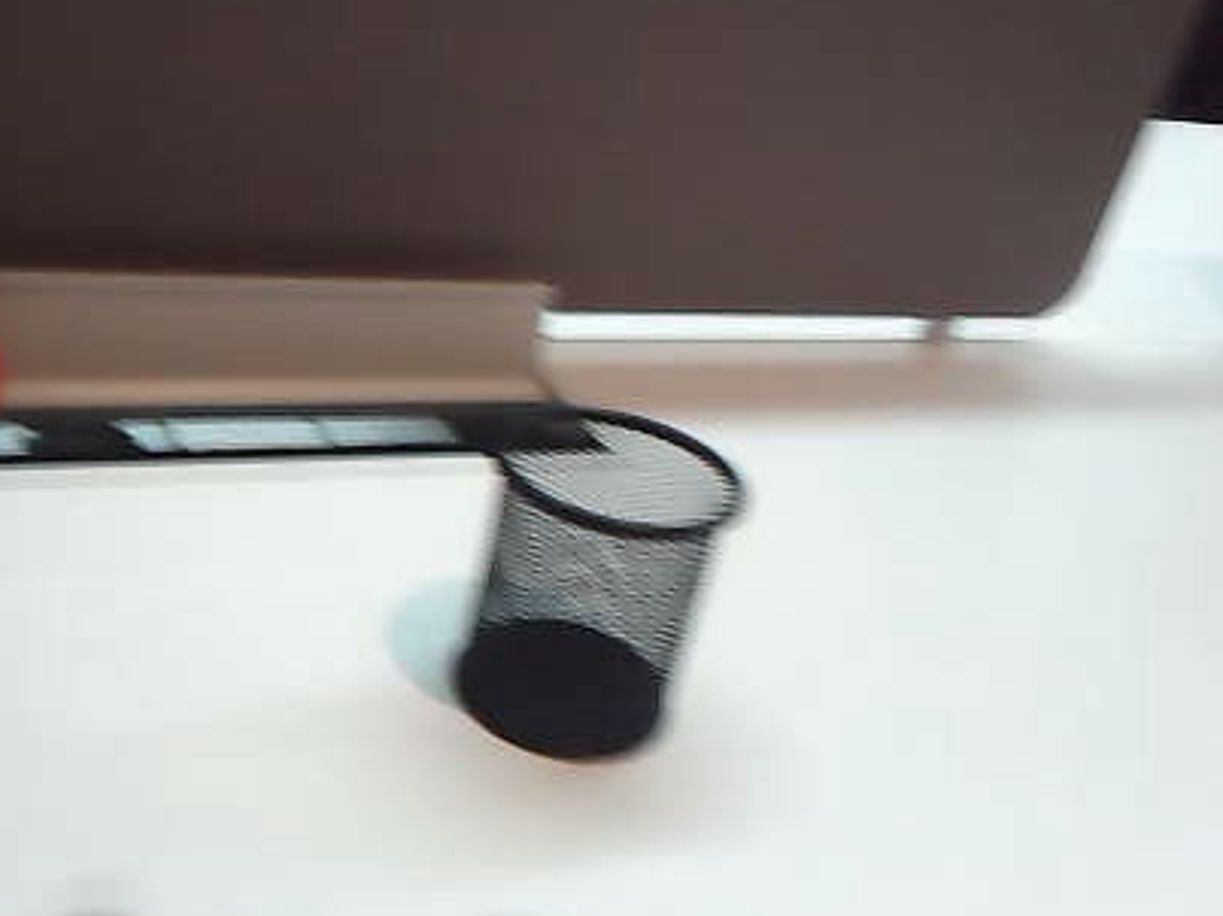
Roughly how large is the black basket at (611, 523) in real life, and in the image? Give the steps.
Actual span ≈ 12.8 cm
Opposite edges: (518, 745), (644, 420)
Span in the image = √((644 − 518)² + (745 − 420)²) = 349 px
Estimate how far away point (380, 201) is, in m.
0.74
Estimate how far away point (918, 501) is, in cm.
71.4
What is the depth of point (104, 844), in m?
0.41
